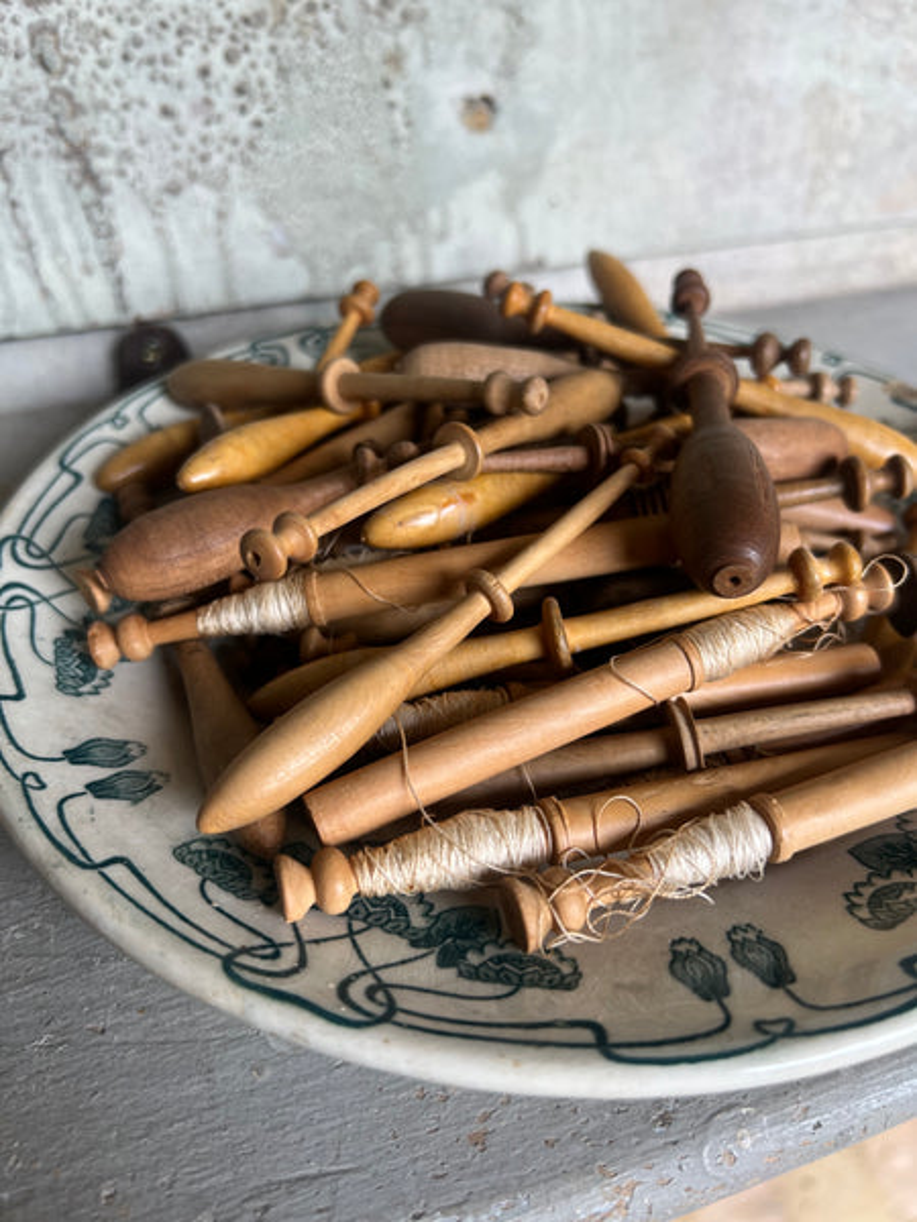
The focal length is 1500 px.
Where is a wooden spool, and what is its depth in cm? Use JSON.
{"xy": [551, 844], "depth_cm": 22.7}
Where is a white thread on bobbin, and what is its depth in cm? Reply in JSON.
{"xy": [667, 872], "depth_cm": 22.3}
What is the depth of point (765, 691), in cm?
25.8
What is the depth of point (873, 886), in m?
0.230
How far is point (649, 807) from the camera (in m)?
0.233
